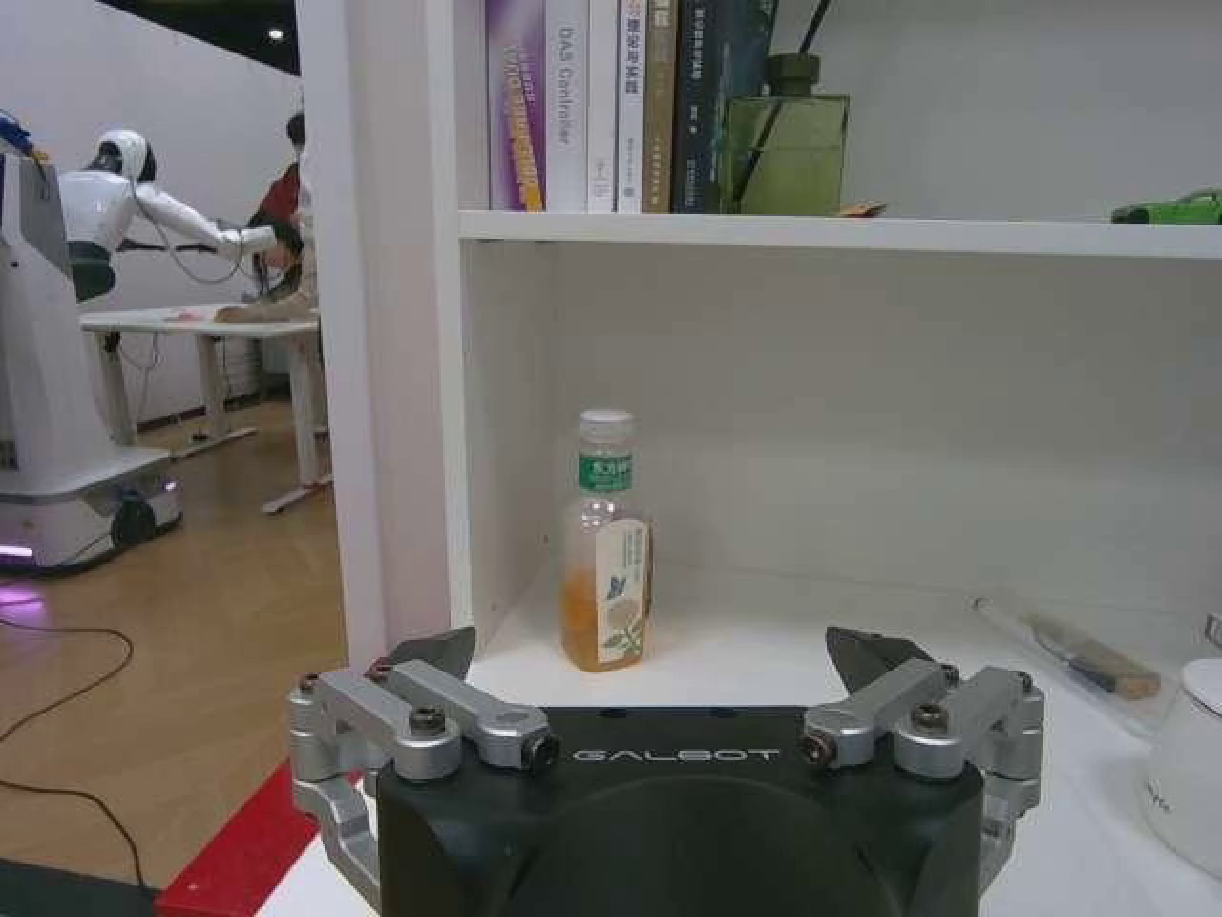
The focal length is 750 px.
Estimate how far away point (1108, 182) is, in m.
0.63
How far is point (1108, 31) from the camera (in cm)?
60.1
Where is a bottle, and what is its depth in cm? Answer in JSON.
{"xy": [604, 593], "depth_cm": 57.3}
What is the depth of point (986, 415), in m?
0.70
